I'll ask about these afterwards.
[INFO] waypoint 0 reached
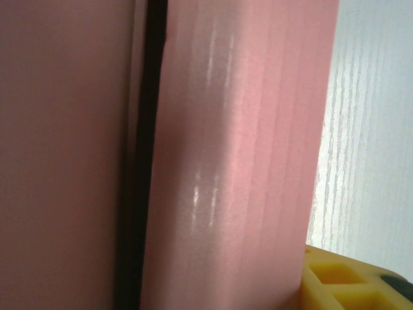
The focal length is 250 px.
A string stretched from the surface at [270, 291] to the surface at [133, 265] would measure 3.7 centimetres.
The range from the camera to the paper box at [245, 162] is 5.2 centimetres.
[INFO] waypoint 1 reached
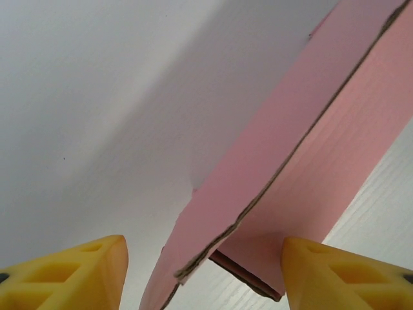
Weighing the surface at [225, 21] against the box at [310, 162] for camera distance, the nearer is the box at [310, 162].
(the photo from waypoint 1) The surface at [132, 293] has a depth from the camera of 19.9 centimetres.
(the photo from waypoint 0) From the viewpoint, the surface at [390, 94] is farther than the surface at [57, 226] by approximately 9.4 centimetres.
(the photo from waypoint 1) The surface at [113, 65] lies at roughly 20.0 centimetres from the camera.
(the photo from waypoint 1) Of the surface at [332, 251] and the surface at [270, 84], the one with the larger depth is the surface at [270, 84].
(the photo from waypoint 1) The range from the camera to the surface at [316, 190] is 9.8 centimetres.
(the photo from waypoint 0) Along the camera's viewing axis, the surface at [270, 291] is 5.7 centimetres out.
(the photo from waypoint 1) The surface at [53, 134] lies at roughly 20.1 centimetres from the camera.
